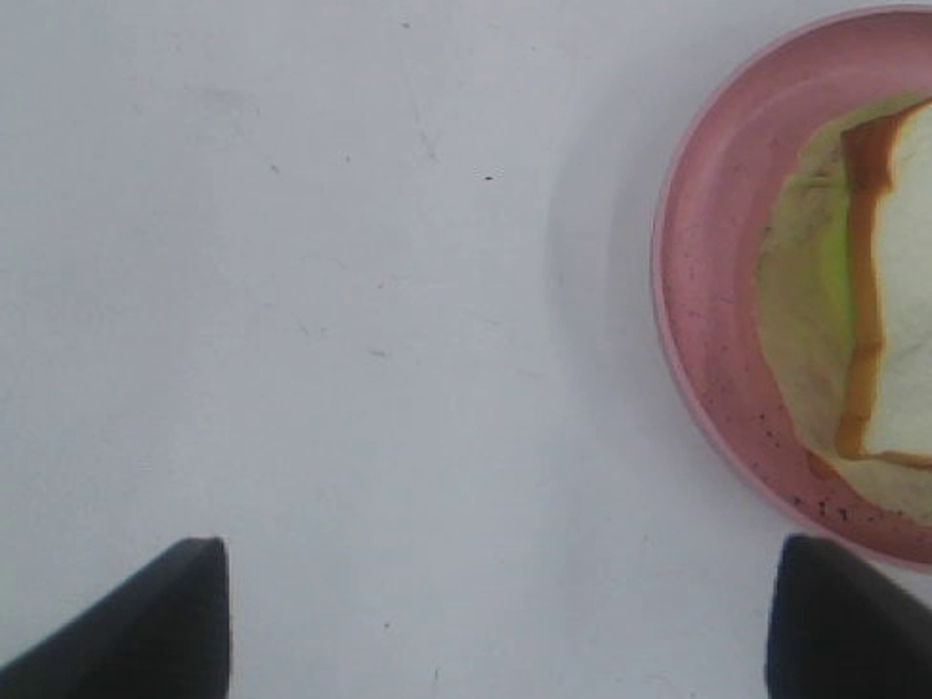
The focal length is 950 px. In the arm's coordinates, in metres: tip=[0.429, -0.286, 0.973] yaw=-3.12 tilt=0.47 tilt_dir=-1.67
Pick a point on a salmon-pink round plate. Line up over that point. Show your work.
Salmon-pink round plate: at (854, 60)
Spot straight below the gripper: (447, 511)
Offset right in the picture ≈ 0.154 m
Offset up in the picture ≈ 0.174 m
Picture right, in the arm's axes = (cos(yaw), sin(yaw)) = (cos(-3.12), sin(-3.12)) = (-1.000, -0.022)
Picture up, in the arm's axes = (-sin(yaw), cos(yaw)) = (0.022, -1.000)
Move = offset right * picture right + offset up * picture up = 0.154 * (-1.000, -0.022) + 0.174 * (0.022, -1.000) = (-0.150, -0.177) m
New position = tip + move = (0.429, -0.286) + (-0.150, -0.177) = (0.279, -0.463) m
Length of the move = sqrt((-0.150)^2 + (-0.177)^2) = 0.232 m
Already lined up (within 0.02 m)? 0.232 >= 0.02, so no
